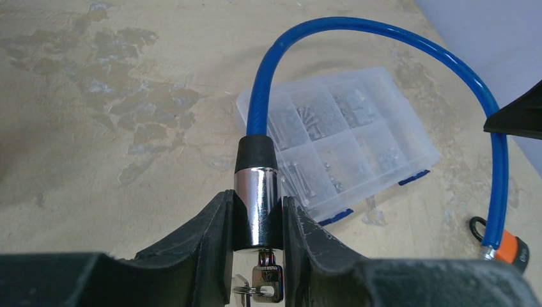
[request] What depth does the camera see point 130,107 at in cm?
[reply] 25.3
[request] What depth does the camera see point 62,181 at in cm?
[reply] 21.1
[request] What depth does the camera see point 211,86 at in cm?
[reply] 29.3
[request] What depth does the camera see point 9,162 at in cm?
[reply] 20.4
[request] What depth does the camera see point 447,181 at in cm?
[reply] 36.3
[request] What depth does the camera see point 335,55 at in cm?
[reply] 38.6
